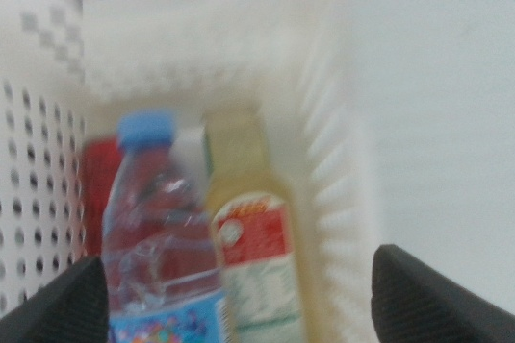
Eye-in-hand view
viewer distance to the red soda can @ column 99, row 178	28.7 centimeters
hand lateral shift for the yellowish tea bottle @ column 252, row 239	right by 1.0 centimeters
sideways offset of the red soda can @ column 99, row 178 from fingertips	left by 8.8 centimeters
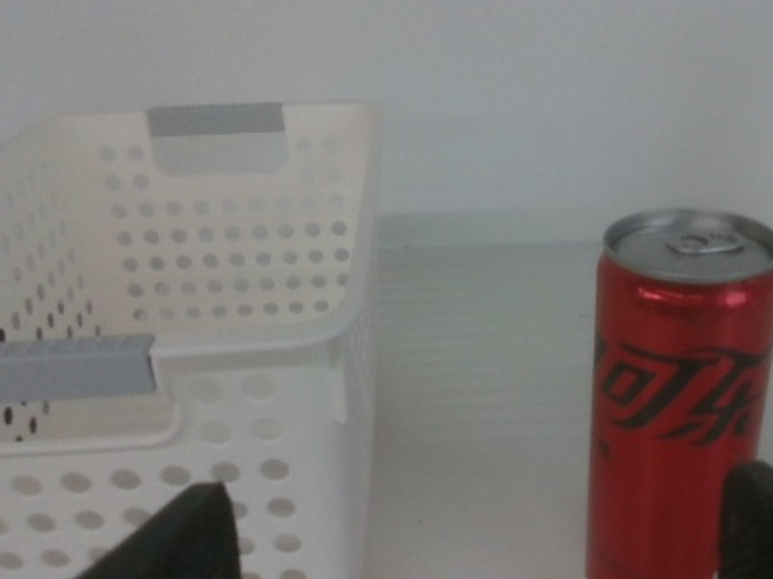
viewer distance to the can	25.4 centimeters
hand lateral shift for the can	right by 6.4 centimeters
